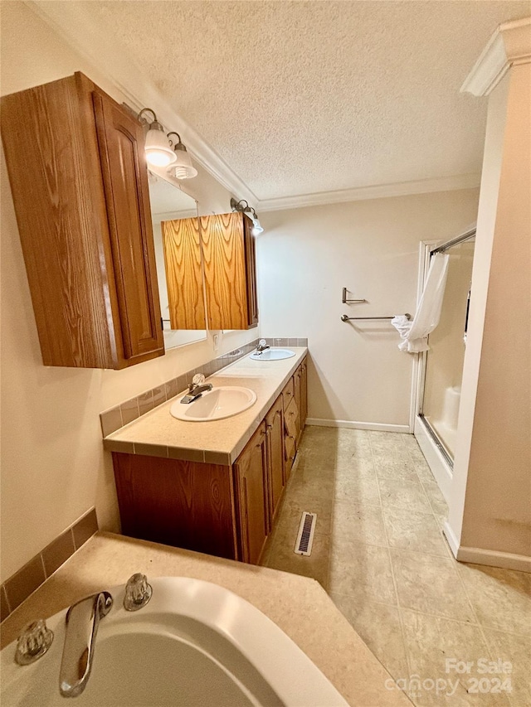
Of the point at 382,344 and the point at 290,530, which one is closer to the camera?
the point at 290,530

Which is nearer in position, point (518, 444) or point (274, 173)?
point (518, 444)

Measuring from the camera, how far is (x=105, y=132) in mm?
751

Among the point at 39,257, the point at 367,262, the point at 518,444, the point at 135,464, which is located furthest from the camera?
the point at 367,262

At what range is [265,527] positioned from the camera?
4.88 feet

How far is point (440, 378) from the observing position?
2.56 meters

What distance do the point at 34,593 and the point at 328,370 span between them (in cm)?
253

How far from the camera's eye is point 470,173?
2.19 metres

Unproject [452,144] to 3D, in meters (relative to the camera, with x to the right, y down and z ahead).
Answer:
(1.25, -1.39, 1.77)

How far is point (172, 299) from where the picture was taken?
160cm

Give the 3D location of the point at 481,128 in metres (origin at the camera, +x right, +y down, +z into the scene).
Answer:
(1.30, -1.35, 1.59)

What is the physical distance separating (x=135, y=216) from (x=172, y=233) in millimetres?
744

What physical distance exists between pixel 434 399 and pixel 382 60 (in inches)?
99.1

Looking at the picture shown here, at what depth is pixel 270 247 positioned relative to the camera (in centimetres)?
280

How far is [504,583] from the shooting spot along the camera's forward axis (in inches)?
52.1

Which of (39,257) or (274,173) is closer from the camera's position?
(39,257)

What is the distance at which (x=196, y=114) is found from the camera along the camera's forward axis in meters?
1.43

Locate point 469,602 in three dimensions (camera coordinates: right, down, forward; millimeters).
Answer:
(956, 1172, 1245)

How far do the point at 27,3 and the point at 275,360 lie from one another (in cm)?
205

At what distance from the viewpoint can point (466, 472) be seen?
1.37 meters

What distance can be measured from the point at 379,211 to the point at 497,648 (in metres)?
2.89

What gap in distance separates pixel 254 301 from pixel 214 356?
52cm

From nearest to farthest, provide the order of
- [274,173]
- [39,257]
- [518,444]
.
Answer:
1. [39,257]
2. [518,444]
3. [274,173]
